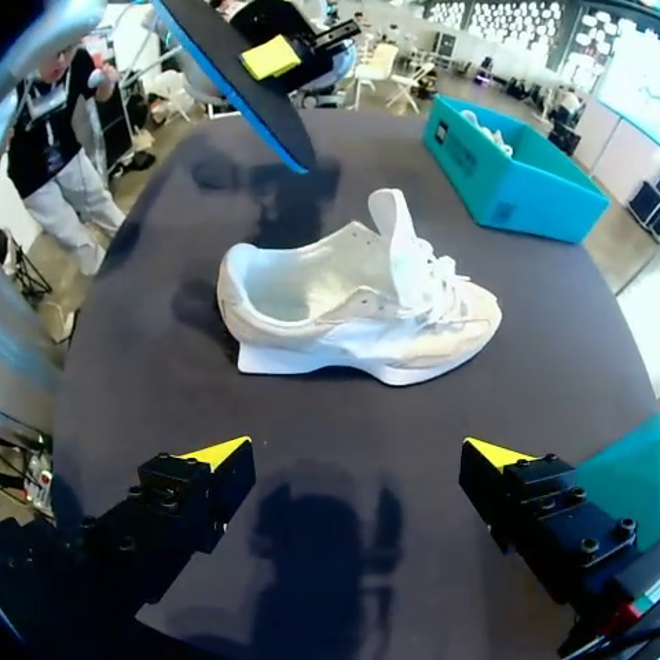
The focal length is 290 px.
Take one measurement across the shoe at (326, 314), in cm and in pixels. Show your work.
Physical size ~ 21.6 cm
Endpoints: (239, 348), (454, 265)
Apparent size = sqrt((454 - 239)**2 + (348 - 265)**2) = 230 px
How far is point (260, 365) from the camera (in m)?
0.267
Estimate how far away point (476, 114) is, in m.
0.537
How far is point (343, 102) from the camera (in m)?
2.608
